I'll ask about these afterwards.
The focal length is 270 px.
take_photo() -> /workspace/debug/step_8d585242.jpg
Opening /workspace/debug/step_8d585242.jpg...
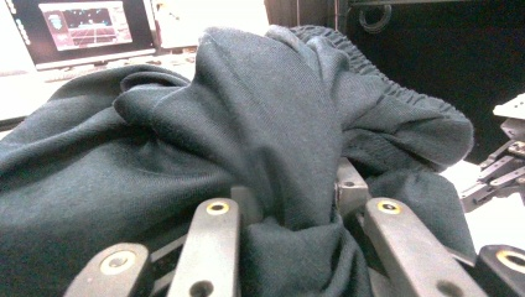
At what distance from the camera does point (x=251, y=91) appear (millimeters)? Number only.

76

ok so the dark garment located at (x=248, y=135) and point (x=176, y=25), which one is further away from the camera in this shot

point (x=176, y=25)

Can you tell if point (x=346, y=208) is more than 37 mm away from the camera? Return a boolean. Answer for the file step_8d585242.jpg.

True

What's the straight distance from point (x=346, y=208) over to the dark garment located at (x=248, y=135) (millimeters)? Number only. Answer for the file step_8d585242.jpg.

37

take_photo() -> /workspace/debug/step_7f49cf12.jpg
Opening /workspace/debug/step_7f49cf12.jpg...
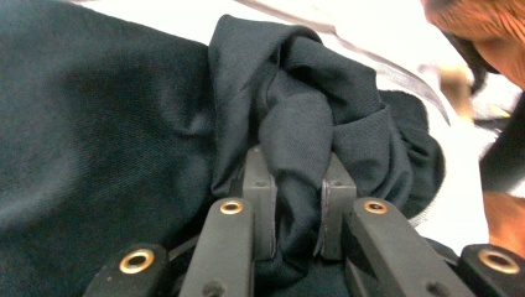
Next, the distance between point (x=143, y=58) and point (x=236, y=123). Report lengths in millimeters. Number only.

35

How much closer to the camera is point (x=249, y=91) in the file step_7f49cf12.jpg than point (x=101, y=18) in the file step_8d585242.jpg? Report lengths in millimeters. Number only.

1249

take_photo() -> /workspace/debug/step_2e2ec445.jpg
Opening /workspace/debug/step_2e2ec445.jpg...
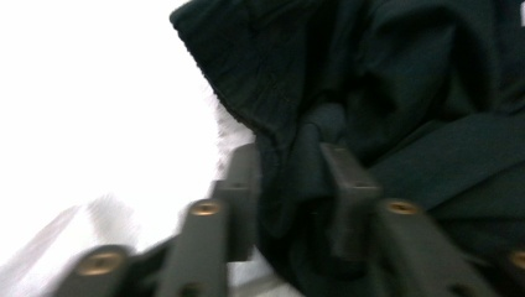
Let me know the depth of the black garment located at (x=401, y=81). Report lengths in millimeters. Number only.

133

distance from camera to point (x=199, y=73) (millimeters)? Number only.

214

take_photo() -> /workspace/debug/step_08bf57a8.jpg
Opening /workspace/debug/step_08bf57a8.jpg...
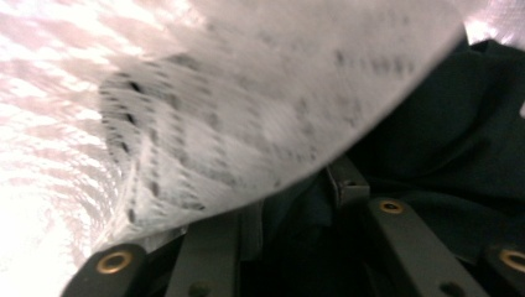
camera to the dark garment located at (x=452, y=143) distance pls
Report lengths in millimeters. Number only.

100

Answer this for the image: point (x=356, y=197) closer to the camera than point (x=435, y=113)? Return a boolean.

True

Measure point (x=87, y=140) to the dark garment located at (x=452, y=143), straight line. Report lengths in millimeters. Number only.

130

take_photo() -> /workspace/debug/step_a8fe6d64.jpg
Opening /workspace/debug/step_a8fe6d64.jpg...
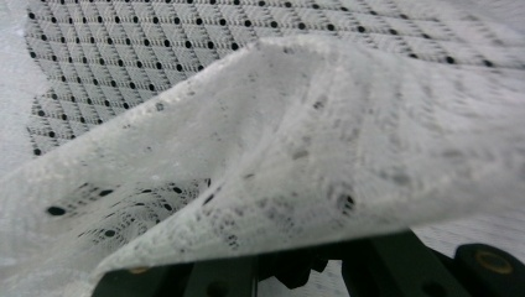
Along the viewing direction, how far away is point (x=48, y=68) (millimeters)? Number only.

180

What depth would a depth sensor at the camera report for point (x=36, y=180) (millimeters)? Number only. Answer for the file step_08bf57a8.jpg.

89

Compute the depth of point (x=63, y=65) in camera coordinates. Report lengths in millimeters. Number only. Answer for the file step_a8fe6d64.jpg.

182

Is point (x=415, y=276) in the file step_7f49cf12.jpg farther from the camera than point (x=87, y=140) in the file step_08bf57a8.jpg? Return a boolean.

False

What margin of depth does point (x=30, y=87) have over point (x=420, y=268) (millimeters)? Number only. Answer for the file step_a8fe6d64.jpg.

118

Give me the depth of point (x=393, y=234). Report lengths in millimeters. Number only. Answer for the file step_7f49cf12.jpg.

63

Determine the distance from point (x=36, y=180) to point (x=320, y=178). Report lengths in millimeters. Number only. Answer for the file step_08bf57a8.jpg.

94

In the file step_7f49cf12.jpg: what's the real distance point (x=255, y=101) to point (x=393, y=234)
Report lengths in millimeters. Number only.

55

